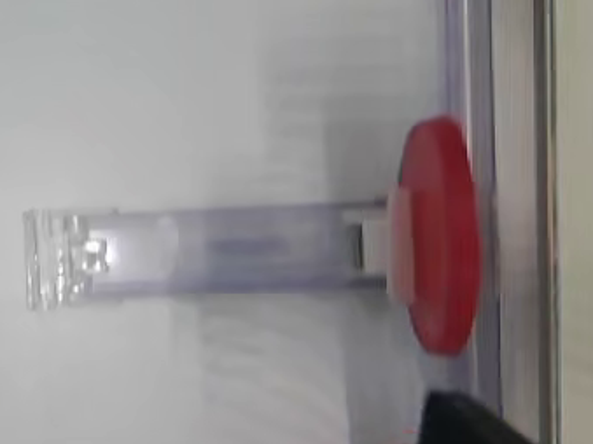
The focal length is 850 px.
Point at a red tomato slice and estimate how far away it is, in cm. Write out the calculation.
Location: (441, 257)
Opposite edges: (434, 117), (434, 353)
Size in the image = 353 - 117 = 236 px
Physical size ~ 7.8 cm
Distance from the camera = focal length * physical size / size in the image = 850 * 7.8 / 236 = 28.1 cm
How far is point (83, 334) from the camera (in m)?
0.348
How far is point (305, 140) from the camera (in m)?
0.341
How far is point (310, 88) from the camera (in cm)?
34.0
